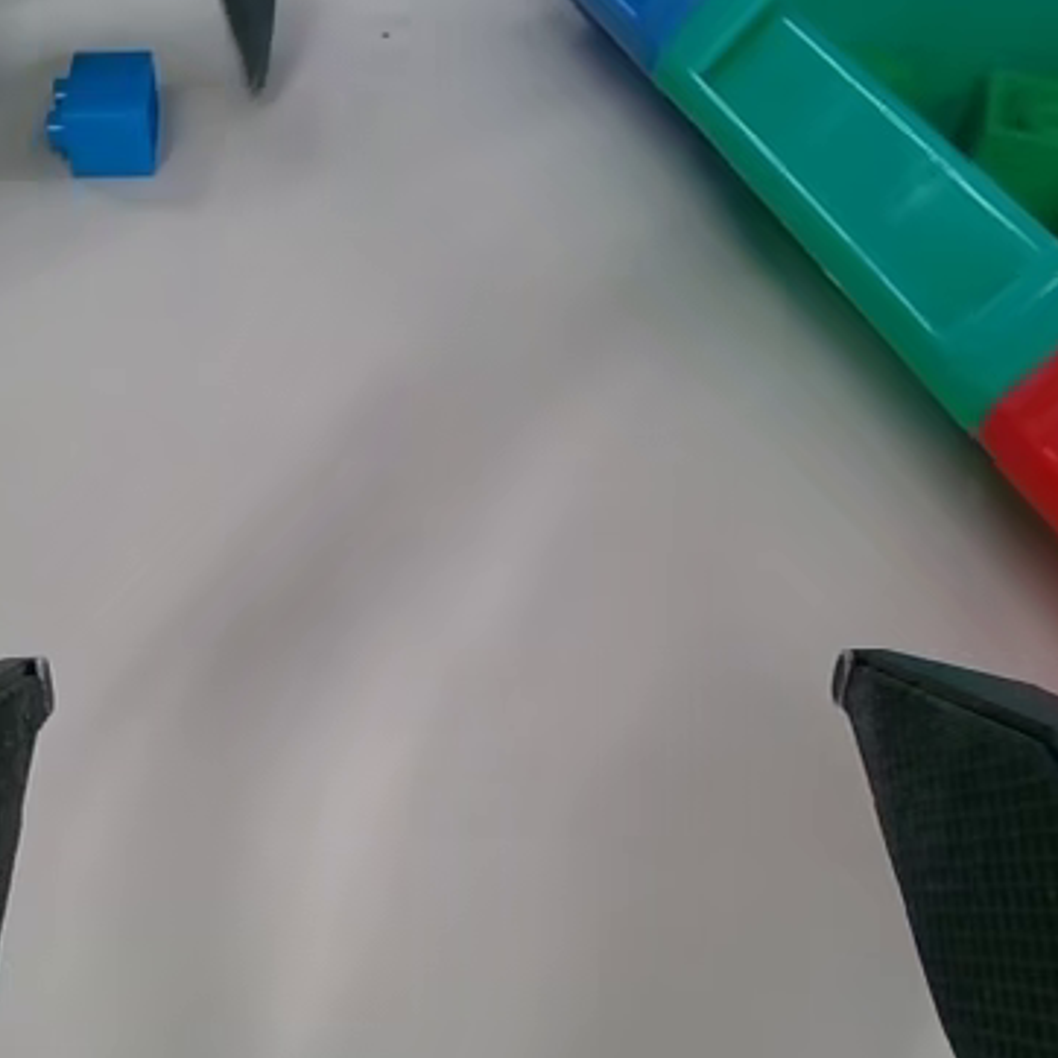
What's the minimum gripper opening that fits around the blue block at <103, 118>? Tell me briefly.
The span of the blue block at <103, 118> from edge to edge is 24 mm.
